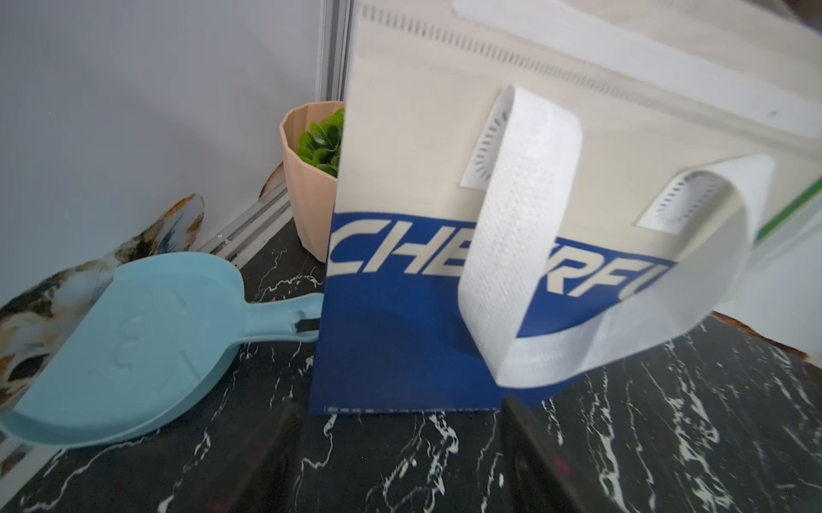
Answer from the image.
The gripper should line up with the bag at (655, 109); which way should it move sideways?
right
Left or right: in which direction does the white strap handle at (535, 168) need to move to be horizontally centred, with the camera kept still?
left
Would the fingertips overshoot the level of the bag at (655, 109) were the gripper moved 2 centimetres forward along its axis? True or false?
False
